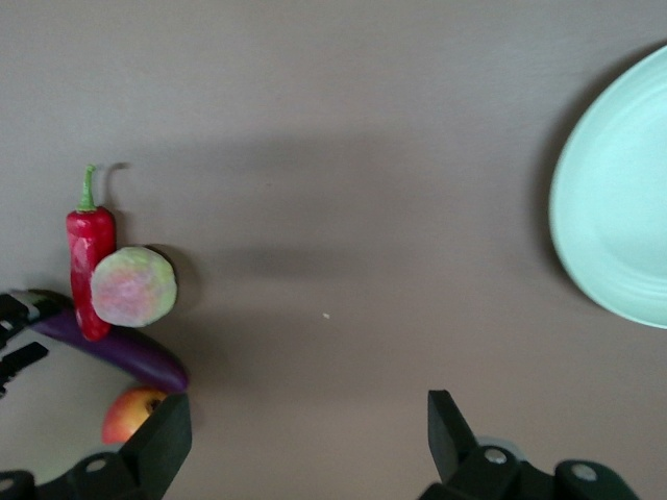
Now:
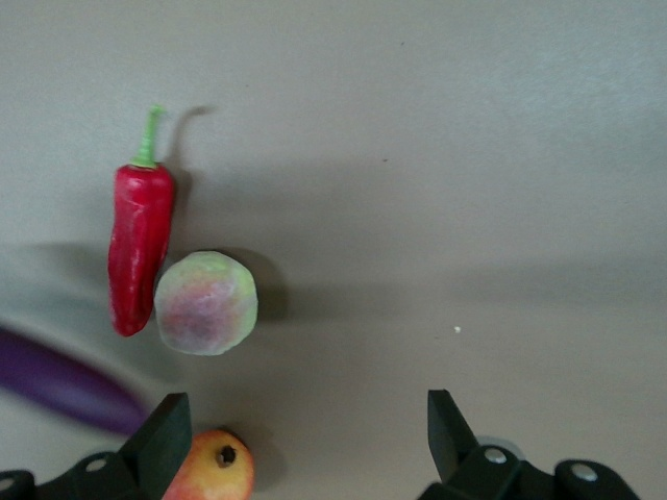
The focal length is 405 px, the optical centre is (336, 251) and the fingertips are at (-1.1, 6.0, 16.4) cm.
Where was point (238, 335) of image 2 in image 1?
[155, 313]
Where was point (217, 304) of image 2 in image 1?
[136, 289]
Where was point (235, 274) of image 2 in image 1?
[153, 266]
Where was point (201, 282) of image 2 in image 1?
[124, 272]
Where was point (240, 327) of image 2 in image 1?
[156, 306]
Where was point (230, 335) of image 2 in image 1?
[148, 312]
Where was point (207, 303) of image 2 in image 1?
[128, 287]
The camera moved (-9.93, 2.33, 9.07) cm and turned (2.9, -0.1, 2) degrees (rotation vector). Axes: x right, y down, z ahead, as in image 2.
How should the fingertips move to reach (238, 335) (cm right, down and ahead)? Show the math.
Same point in image 1: (155, 313)
Lens distortion: small
Without the rotation = (155, 313) rotated by (-2.9, 0.1, -2) degrees = (157, 340)
Disparity in x = 157 - 238 = -81 px
Pixels from centre = 157 - 336 = -179 px
Depth = (focal length × move right - pixels from centre × move ahead) / disparity = (405 × (-9.93) - (-179) × 9.07) / (-81) = (-4021.65 - (-1623.53)) / (-81) = -2398.12 / (-81) = 29.6 cm
Right of the camera = (x - centre x) × depth / focal length = (238 - 336) × 29.6 / 405 = -7.2 cm
Down from the camera = (y - centre y) × depth / focal length = (335 - 251) × 29.6 / 405 = 6.1 cm
From the fingertips = (right, down, depth) - fingertips = (-7.2, 6.1, 29.6) - (-1.1, 6.0, 16.4) = (-6.1, 0.1, 13.2) cm
Between the fingers? no
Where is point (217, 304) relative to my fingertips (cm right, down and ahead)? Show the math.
Same point in image 1: (136, 289)
Lens distortion: small
Without the rotation = (136, 289) rotated by (-2.9, 0.1, -2) degrees = (137, 317)
Disparity in x = 137 - 217 = -80 px
Pixels from centre = 137 - 336 = -199 px
Depth = (focal length × move right - pixels from centre × move ahead) / disparity = (405 × (-9.93) - (-199) × 9.07) / (-80) = (-4021.65 - (-1804.93)) / (-80) = -2216.72 / (-80) = 27.7 cm
Right of the camera = (x - centre x) × depth / focal length = (217 - 336) × 27.7 / 405 = -8.1 cm
Down from the camera = (y - centre y) × depth / focal length = (304 - 251) × 27.7 / 405 = 3.6 cm
From the fingertips = (right, down, depth) - fingertips = (-8.1, 3.6, 27.7) - (-1.1, 6.0, 16.4) = (-7.0, -2.4, 11.3) cm
Between the fingers? no
